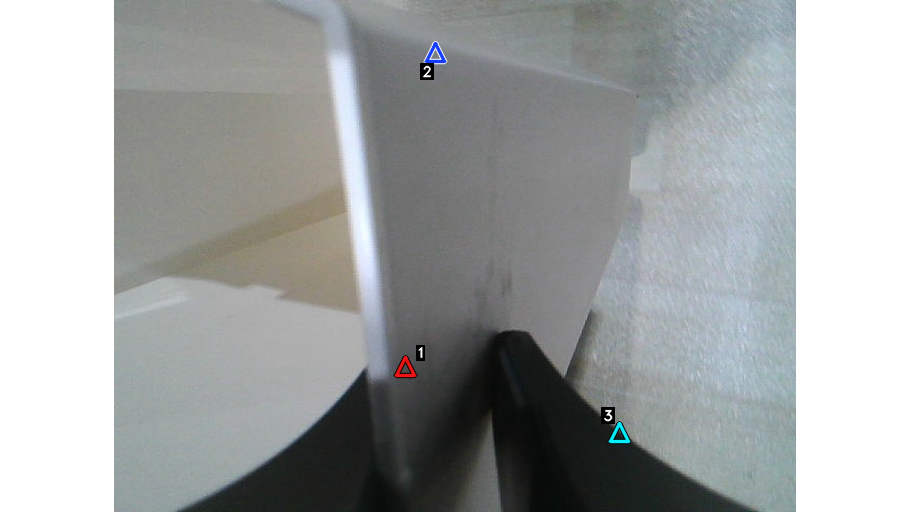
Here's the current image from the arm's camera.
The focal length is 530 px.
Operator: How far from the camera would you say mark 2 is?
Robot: Approximately 9.1 cm
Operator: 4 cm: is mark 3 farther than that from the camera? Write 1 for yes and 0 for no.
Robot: 1
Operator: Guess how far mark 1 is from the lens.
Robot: Approximately 8.4 cm
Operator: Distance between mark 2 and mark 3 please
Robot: Approximately 7.0 cm
